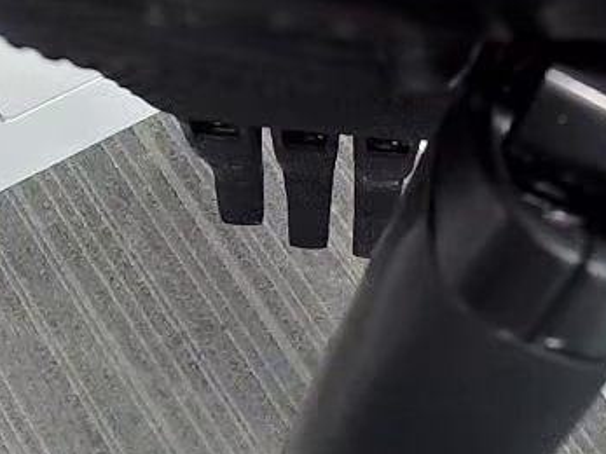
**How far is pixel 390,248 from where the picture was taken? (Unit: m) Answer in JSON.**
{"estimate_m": 0.059}

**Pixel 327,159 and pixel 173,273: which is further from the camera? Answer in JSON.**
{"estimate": "pixel 173,273"}

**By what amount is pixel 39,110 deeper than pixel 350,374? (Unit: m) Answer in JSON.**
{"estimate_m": 0.568}

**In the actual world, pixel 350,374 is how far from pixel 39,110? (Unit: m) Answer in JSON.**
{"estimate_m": 0.648}

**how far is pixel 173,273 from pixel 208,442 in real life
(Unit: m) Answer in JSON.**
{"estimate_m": 0.188}

